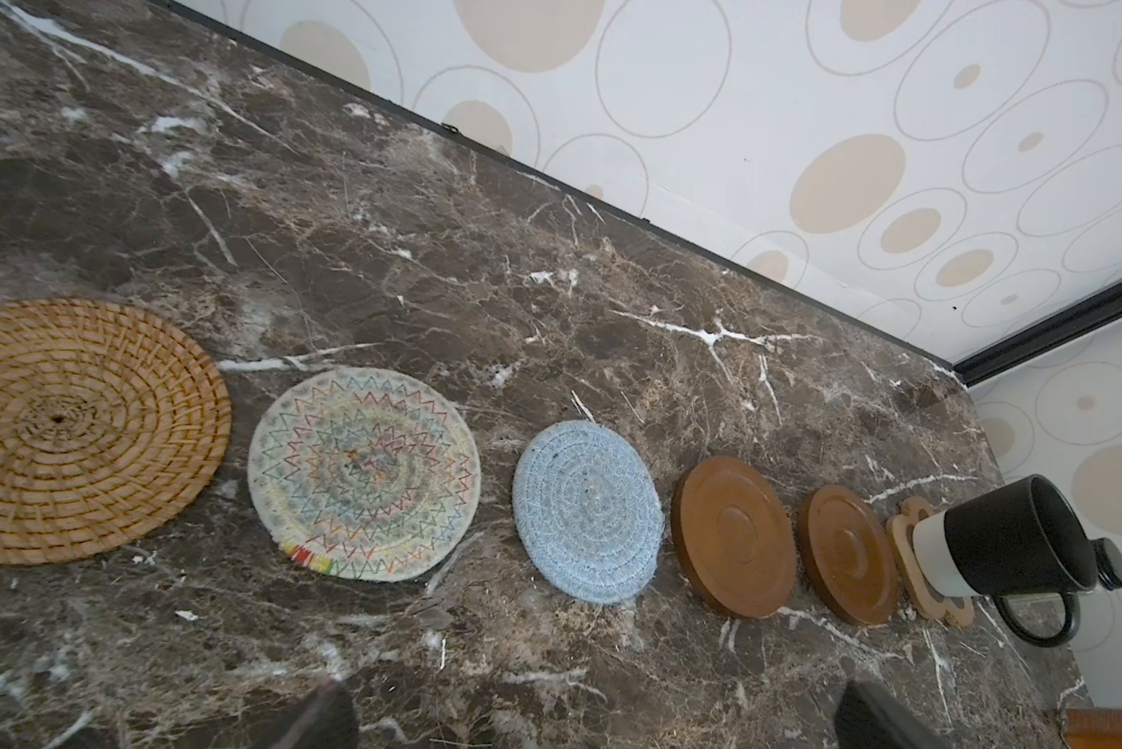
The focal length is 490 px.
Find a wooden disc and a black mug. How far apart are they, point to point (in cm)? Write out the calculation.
Wooden disc: at (732, 533), depth ≈ 35.2 cm
Black mug: at (1005, 545), depth ≈ 39.5 cm
Offset across the image ≈ 23.3 cm
Depth offset = 39.5 - 35.2 = 4.3 cm
Distance = √(offset across the image² + depth offset²) = √(23.3² + 4.3²) = 23.7 cm
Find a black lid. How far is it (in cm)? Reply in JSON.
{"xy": [1111, 564], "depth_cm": 42.9}
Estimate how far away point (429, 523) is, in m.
0.249
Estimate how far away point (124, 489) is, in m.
0.196
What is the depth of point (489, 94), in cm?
38.5
